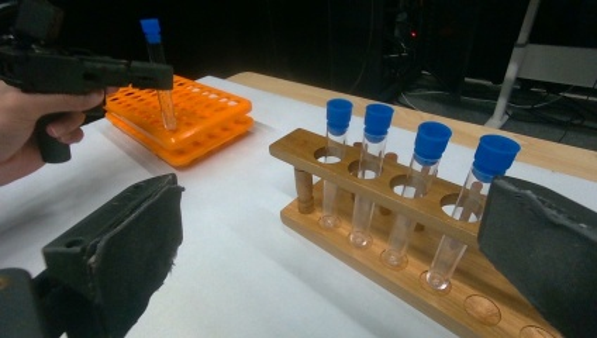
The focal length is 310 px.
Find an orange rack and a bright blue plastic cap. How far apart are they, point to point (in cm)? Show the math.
Orange rack: at (211, 110), depth ≈ 39.2 cm
Bright blue plastic cap: at (378, 111), depth ≈ 18.0 cm
Gap across the image ≈ 16.3 cm
Depth gap = 39.2 − 18.0 = 21.2 cm
Distance = √(gap across the image² + depth gap²) = √(16.3² + 21.2²) = 26.7 cm
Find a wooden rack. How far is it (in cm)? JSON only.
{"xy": [482, 309], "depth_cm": 18.8}
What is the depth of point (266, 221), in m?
0.288
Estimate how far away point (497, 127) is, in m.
1.487
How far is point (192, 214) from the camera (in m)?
0.305
